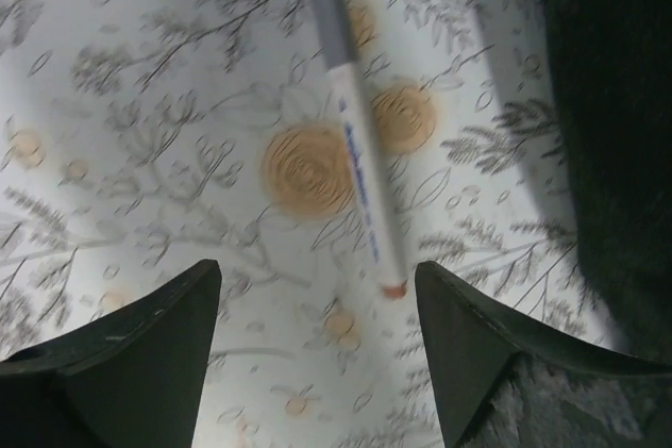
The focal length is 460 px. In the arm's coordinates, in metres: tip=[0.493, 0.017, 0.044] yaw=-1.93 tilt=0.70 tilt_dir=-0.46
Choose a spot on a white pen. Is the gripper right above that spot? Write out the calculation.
White pen: pixel (330, 2)
Going straight down, the gripper lands at: (311, 243)
Offset right in the picture: about 0.008 m
Offset up in the picture: about 0.090 m
Picture right, in the arm's axes = (cos(yaw), sin(yaw)) = (cos(-1.93), sin(-1.93)) = (-0.352, -0.936)
Picture up, in the arm's axes = (-sin(yaw), cos(yaw)) = (0.936, -0.352)
Move = offset right * picture right + offset up * picture up = 0.008 * (-0.352, -0.936) + 0.090 * (0.936, -0.352) = (0.081, -0.039) m
Goal = tip + move = (0.493, 0.017) + (0.081, -0.039) = (0.574, -0.022) m
Length of the move = sqrt(0.081^2 + (-0.039)^2) = 0.090 m
Lined up (within 0.02 m)? 0.090 >= 0.02, so no
